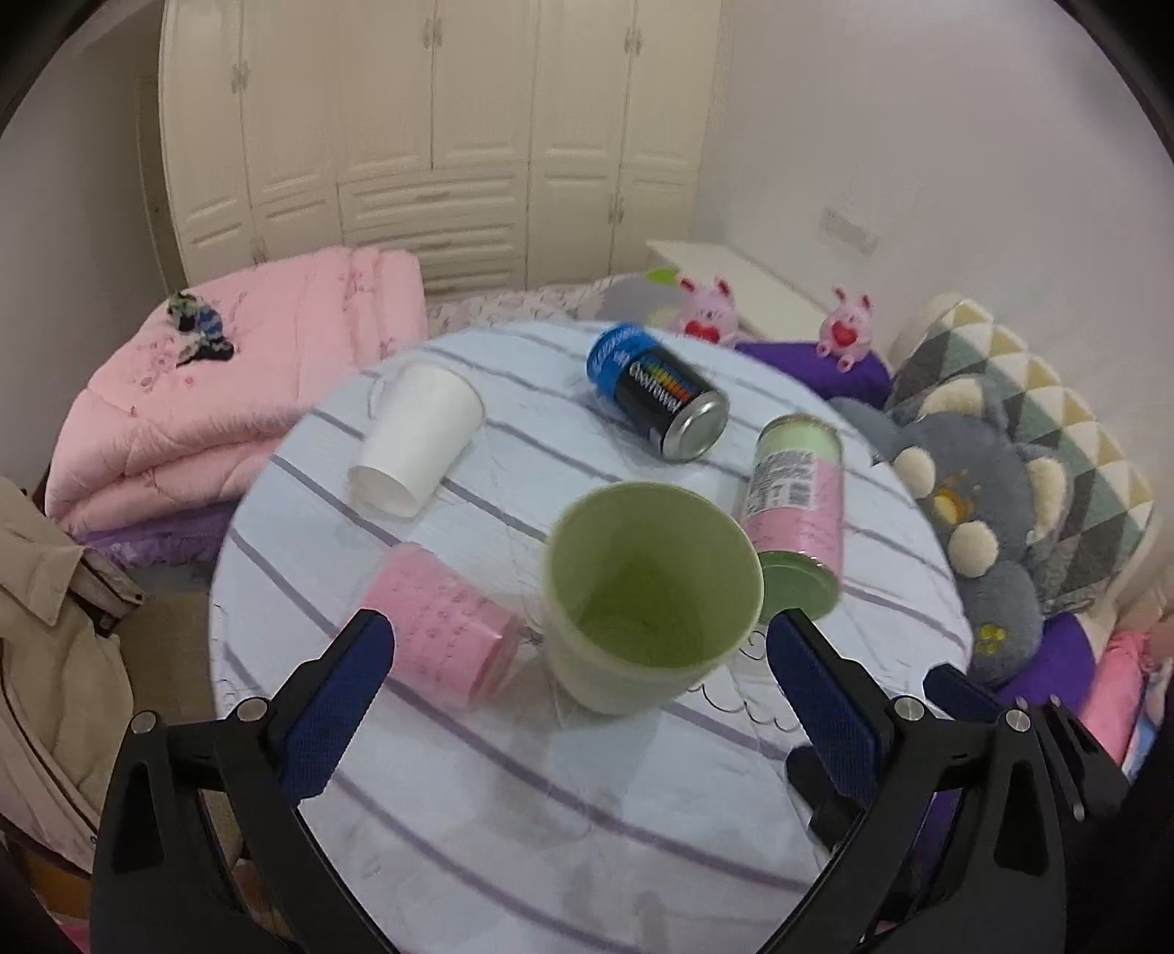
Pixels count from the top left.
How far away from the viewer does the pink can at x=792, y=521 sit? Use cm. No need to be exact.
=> 22 cm
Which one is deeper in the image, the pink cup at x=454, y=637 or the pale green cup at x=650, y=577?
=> The pale green cup
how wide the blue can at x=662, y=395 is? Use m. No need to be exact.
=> 0.06 m
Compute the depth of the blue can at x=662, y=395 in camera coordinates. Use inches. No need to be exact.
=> 12 in
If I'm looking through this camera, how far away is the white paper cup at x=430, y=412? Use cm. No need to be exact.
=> 27 cm
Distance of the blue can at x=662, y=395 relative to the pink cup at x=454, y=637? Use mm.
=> 214 mm
